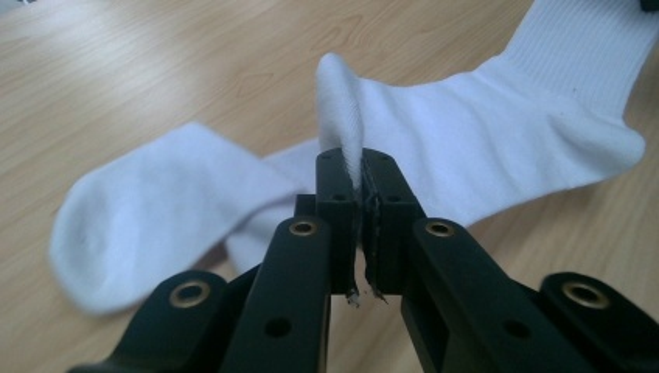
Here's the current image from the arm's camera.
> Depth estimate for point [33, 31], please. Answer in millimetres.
263 mm
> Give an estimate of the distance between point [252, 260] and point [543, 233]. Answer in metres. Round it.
0.15 m
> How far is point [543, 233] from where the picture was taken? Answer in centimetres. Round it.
18 cm
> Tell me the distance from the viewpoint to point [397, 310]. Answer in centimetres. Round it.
16 cm
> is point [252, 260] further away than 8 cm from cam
Yep
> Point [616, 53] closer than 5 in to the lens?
Nope
